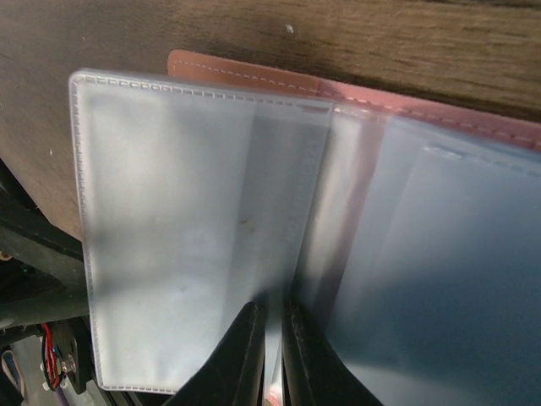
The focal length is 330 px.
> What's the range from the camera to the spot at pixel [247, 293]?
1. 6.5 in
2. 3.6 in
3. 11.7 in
2.
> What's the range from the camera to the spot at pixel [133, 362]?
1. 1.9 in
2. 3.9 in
2.
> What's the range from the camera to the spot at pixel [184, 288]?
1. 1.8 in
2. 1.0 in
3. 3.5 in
3.
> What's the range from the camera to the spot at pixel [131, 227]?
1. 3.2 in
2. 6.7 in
1.
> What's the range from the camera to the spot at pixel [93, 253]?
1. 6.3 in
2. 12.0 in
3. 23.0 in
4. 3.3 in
4.
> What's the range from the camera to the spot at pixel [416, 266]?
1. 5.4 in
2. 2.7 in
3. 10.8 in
2.
